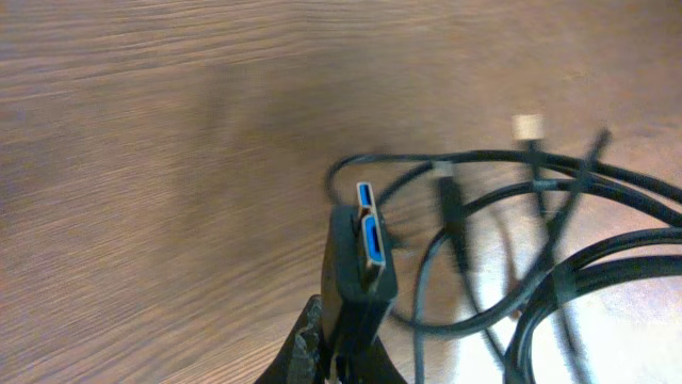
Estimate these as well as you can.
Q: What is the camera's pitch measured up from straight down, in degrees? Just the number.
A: 24
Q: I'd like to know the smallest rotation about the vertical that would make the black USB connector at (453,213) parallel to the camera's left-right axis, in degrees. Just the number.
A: 81
